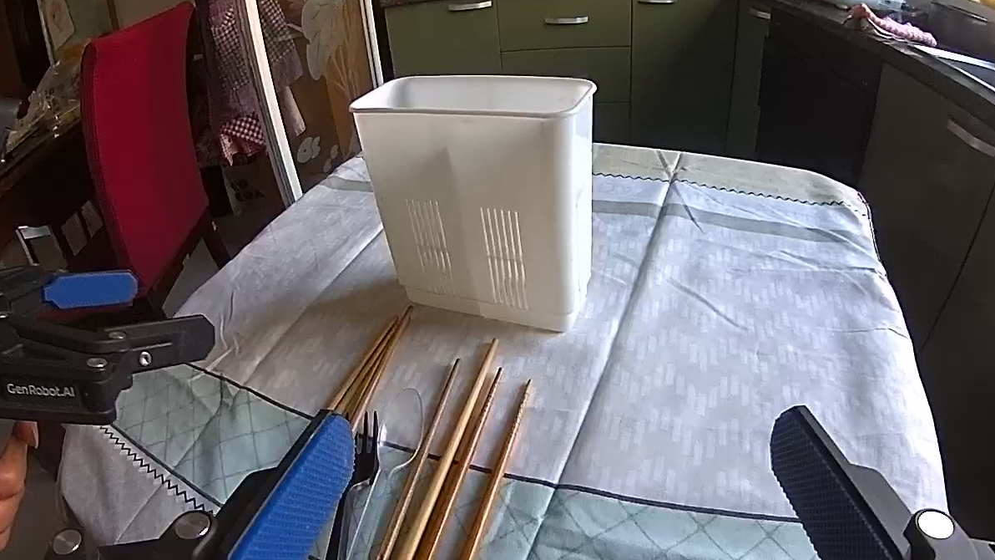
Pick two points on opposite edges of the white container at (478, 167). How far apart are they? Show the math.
Actual size ~ 16.1 cm
Opposite edges: (467, 311), (472, 76)
Size in the image = sqrt((472 - 467)**2 + (311 - 76)**2) = 235 px
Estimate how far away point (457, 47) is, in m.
1.68
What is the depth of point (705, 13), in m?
1.62
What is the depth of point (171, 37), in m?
0.84
